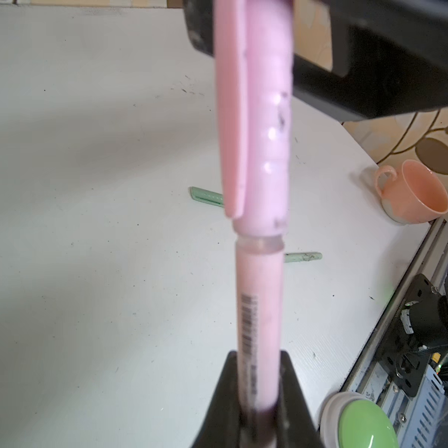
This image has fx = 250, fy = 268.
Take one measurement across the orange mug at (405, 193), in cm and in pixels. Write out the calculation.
True size: about 12.8 cm
Edge pixels: (381, 203), (439, 180)
Size in pixels = sqrt((439 - 381)^2 + (203 - 180)^2) = 62 px
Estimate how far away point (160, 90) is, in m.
0.42
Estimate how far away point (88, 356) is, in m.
0.23
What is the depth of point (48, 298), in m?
0.24
